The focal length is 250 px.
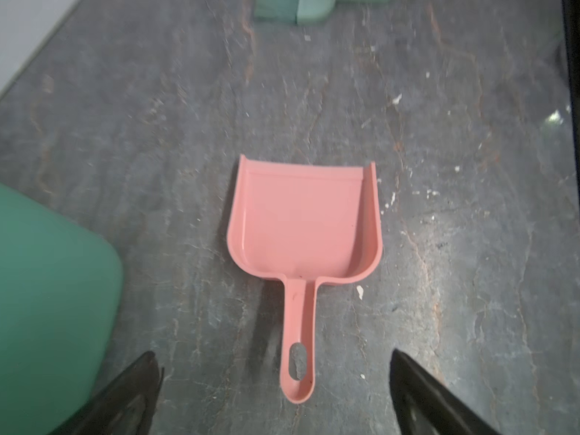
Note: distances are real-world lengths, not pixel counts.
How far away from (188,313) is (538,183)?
0.373m

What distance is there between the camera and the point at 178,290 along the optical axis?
0.763ft

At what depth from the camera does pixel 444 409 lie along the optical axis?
67 mm

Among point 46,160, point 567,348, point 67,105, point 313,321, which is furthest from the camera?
point 67,105

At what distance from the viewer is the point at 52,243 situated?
0.503ft

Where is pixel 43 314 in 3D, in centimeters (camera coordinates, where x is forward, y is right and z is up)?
(14.4, -15.5, -5.7)

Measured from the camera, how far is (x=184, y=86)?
0.322 meters

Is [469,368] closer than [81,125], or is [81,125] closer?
[469,368]

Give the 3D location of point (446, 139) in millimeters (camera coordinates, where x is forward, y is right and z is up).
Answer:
(290, 175, 82)

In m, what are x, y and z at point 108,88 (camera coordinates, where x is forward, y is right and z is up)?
(0.323, -0.248, 0.165)

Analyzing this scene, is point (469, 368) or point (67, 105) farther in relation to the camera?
point (67, 105)

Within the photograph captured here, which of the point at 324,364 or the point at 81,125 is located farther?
the point at 81,125

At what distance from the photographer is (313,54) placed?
339 millimetres

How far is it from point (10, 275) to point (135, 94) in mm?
271

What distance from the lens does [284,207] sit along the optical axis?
0.260 meters

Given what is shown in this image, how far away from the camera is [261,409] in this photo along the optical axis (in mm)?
201

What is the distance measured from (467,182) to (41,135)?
0.510 m

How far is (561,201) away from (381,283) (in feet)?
0.662

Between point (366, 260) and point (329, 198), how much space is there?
7.0cm

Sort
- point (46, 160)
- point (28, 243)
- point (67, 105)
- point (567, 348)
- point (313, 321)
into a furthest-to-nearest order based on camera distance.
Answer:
point (67, 105)
point (46, 160)
point (567, 348)
point (313, 321)
point (28, 243)

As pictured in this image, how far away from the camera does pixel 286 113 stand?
30.5 cm

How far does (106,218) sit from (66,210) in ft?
0.168

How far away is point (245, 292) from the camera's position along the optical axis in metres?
0.232
